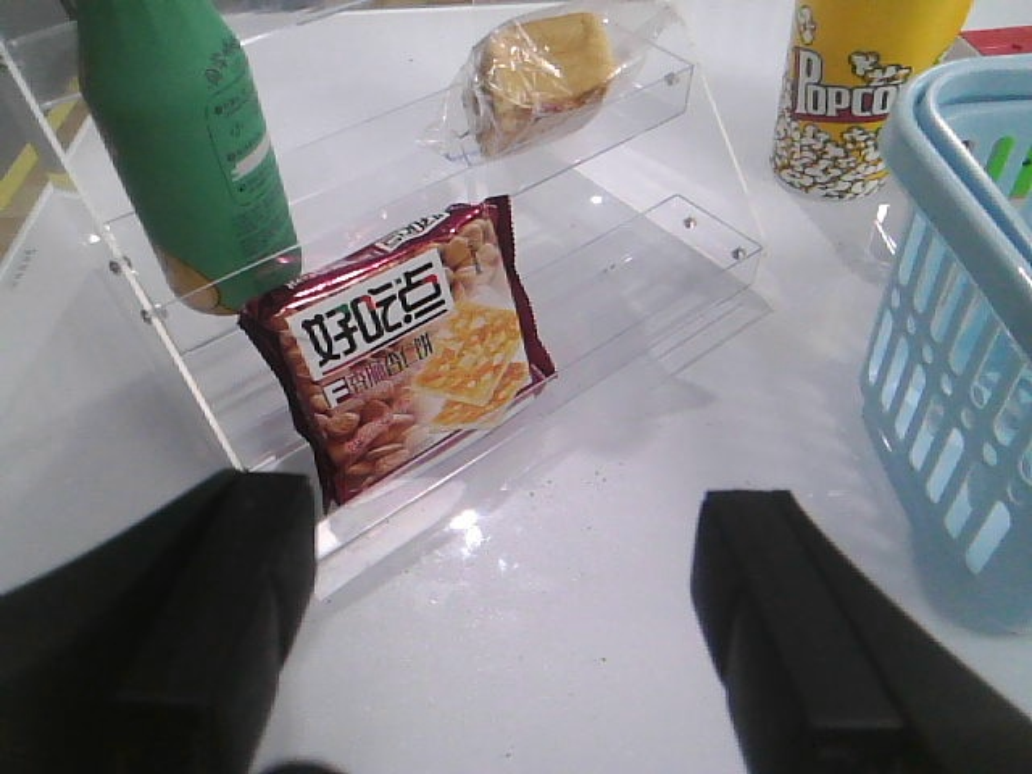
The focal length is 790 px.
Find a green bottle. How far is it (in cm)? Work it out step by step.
Position in the image: (166, 81)
Opposite edges: (118, 173), (260, 109)
Span in the image = √((260 - 118)² + (173 - 109)²) = 156 px
Physical span ≈ 6.5 cm
Depth = focal length · physical span / span in the image = 790 · 6.5 / 156 = 32.9 cm
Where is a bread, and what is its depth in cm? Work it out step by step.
Position in the image: (542, 76)
Opposite edges: (464, 100), (611, 57)
Span in the image = √((611 - 464)² + (100 - 57)²) = 153 px
Physical span ≈ 8.2 cm
Depth = focal length · physical span / span in the image = 790 · 8.2 / 153 = 42.3 cm
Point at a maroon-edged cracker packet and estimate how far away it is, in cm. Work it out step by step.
Position in the image: (403, 347)
Opposite edges: (289, 406), (525, 291)
Span in the image = √((525 - 289)² + (406 - 291)²) = 263 px
Physical span ≈ 13.7 cm
Depth = focal length · physical span / span in the image = 790 · 13.7 / 263 = 41.2 cm
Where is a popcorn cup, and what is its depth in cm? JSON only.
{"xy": [855, 52], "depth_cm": 50.3}
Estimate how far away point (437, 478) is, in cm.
43.2
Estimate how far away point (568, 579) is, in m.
0.392
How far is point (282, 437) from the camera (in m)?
0.455
